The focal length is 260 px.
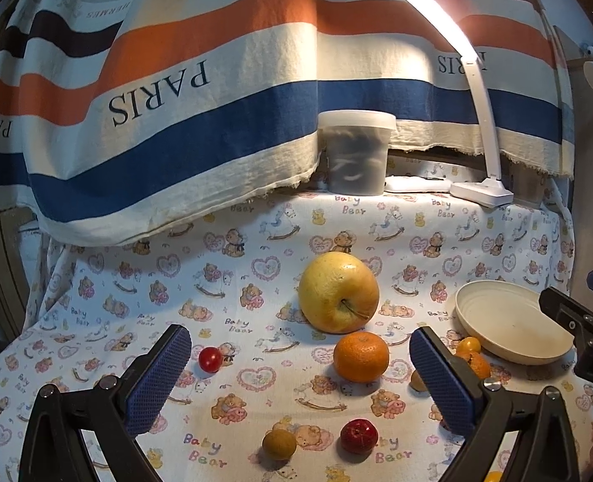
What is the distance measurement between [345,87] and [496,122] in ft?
0.816

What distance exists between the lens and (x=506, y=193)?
0.308 meters

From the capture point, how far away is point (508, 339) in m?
0.217

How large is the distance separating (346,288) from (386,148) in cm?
18.8

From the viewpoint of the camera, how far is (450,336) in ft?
0.837

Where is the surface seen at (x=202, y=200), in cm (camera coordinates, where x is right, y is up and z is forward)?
(-9.7, 4.3, 25.4)

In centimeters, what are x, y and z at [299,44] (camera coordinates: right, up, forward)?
(0.2, 21.9, 22.7)

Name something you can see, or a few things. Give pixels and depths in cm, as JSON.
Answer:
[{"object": "cherry tomato", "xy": [210, 359], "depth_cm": 21.4}, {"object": "brown round fruit", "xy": [279, 445], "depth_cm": 12.9}, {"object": "lidded plastic tub", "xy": [357, 151], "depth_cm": 29.8}, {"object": "small red fruit", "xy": [358, 435], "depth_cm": 13.3}, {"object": "striped hanging cloth", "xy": [165, 109], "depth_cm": 23.2}, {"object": "orange", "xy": [361, 356], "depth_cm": 19.4}]

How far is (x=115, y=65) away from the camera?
187 mm

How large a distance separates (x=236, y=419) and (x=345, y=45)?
0.469 m

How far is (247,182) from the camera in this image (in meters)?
0.259

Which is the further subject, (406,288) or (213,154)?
(406,288)

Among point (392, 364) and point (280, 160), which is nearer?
point (392, 364)

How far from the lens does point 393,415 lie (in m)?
0.164

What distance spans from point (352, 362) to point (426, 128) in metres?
0.339

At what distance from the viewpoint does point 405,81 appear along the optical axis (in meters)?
0.300

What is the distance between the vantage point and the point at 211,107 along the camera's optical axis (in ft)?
0.784

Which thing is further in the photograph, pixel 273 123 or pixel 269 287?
pixel 269 287
